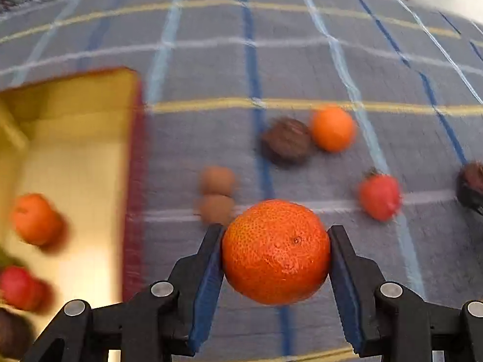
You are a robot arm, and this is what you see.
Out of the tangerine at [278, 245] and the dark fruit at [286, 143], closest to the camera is the tangerine.
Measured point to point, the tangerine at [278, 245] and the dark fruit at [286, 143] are 0.14 m apart.
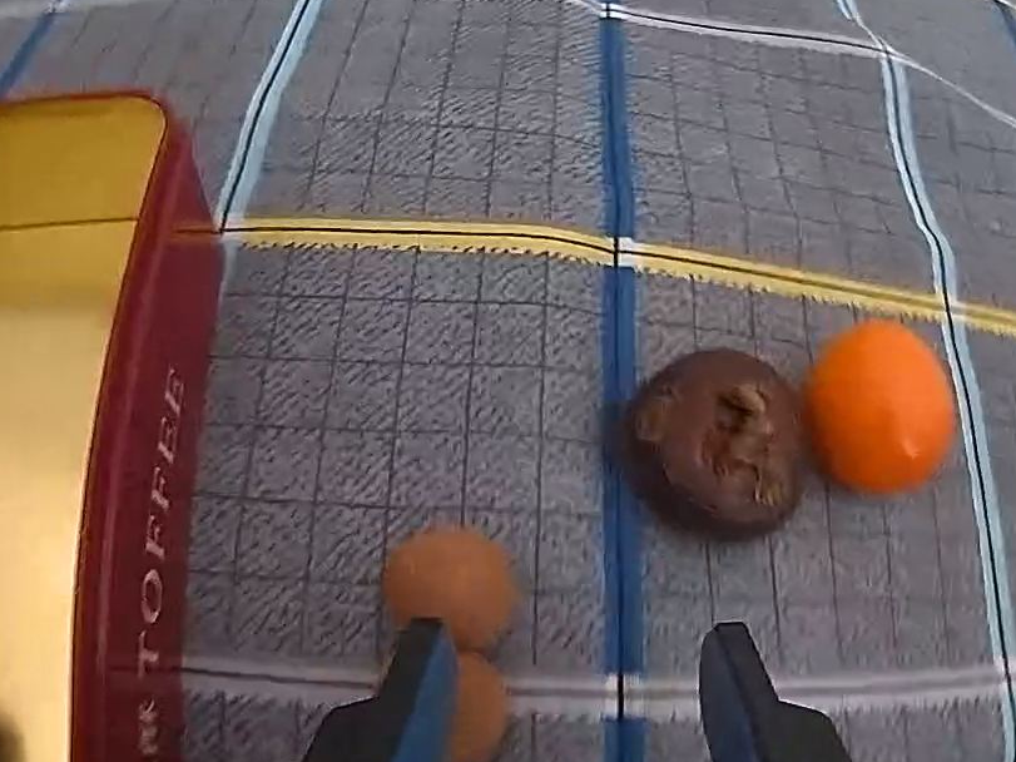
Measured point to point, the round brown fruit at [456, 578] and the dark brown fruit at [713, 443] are 0.06 m apart.
